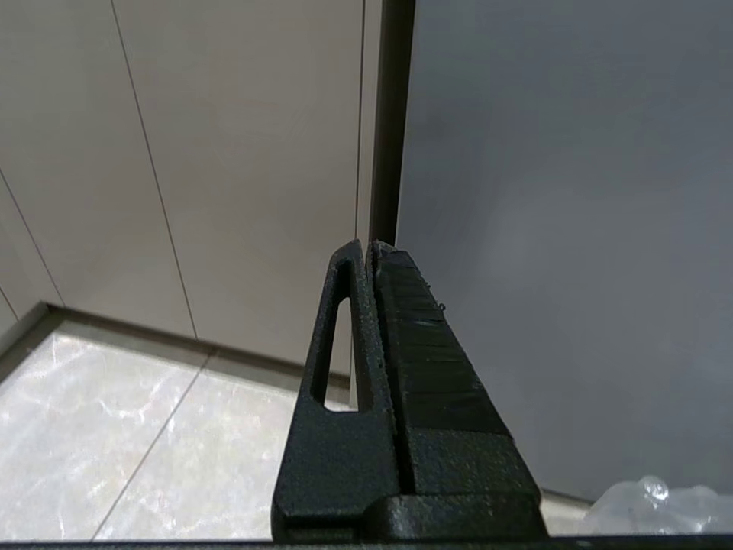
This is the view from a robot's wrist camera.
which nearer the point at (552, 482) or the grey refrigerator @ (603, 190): the grey refrigerator @ (603, 190)
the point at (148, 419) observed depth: 93.5 centimeters
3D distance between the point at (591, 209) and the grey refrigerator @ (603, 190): 2.3 centimeters
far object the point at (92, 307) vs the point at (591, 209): the point at (92, 307)
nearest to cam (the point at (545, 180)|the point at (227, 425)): the point at (545, 180)
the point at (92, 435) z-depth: 90.3 centimeters
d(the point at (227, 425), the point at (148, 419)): 16.1 centimeters
